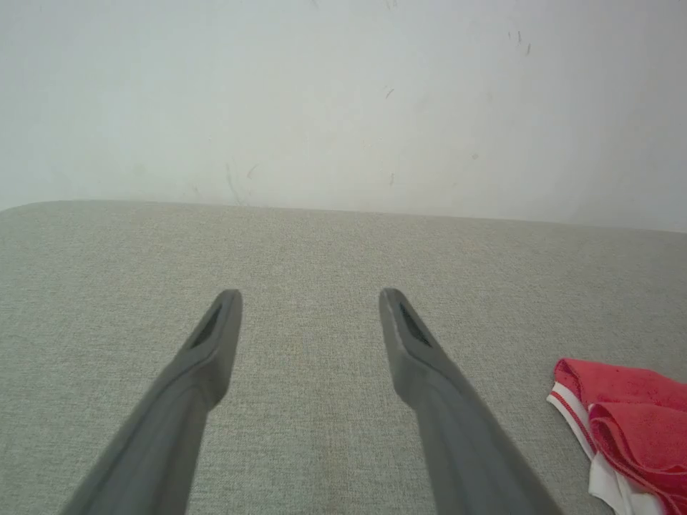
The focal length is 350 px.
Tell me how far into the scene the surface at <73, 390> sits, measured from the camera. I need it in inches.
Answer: I'd estimate 8.2 in.
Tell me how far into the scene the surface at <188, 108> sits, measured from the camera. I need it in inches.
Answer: I'd estimate 19.7 in.
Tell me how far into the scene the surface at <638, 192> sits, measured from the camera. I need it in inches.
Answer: I'd estimate 25.0 in.
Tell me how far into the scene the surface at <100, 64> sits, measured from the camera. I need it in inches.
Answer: I'd estimate 17.9 in.
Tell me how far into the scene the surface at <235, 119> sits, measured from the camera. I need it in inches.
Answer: I'd estimate 20.3 in.
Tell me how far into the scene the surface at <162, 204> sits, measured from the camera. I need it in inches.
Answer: I'd estimate 17.4 in.
